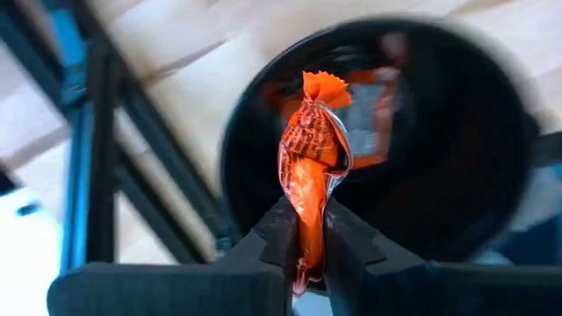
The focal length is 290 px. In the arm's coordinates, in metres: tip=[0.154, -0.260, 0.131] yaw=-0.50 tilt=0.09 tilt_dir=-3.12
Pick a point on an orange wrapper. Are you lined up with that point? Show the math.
Orange wrapper: at (314, 154)
Going straight down, the gripper lands at: (309, 209)
Gap right in the picture ≈ 0.002 m
Gap up in the picture ≈ 0.026 m
Picture right, in the arm's axes = (cos(yaw), sin(yaw)) = (cos(-0.50), sin(-0.50)) = (0.878, -0.479)
Picture up, in the arm's axes = (-sin(yaw), cos(yaw)) = (0.479, 0.878)
Move = gap right × picture right + gap up × picture up = 0.002 × (0.878, -0.479) + 0.026 × (0.479, 0.878) = (0.014, 0.022) m
Target = tip + move = (0.154, -0.260) + (0.014, 0.022) = (0.168, -0.238) m
Distance to move = √(0.014² + 0.022²) = 0.026 m
Lined up (within 0.02 m)? 0.026 ≥ 0.02, so no
